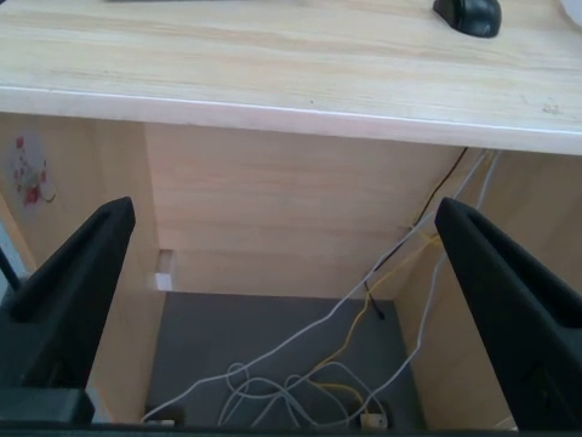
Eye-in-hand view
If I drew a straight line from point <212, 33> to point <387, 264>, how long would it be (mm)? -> 925 millimetres
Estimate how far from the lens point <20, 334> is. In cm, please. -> 7.2 centimetres
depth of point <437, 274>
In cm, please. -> 105.6 centimetres
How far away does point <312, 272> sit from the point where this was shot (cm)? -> 116.2 centimetres
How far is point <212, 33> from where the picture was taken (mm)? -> 350 millimetres
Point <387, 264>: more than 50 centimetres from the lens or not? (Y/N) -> Y
